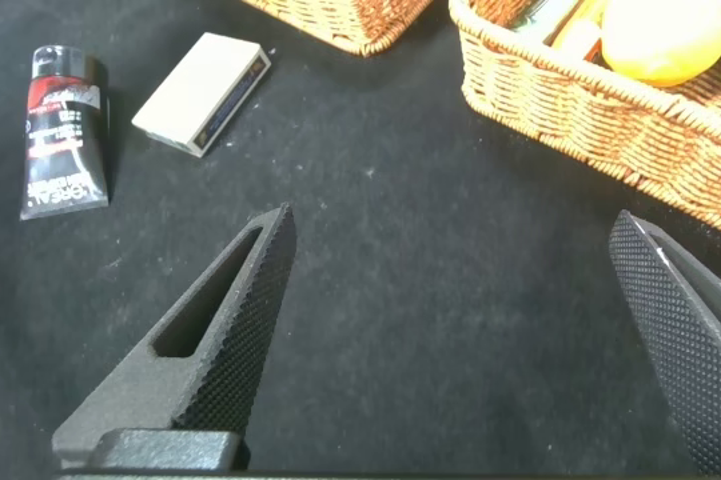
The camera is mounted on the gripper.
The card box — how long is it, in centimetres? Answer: 9.7 centimetres
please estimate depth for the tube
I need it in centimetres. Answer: 31.4 centimetres
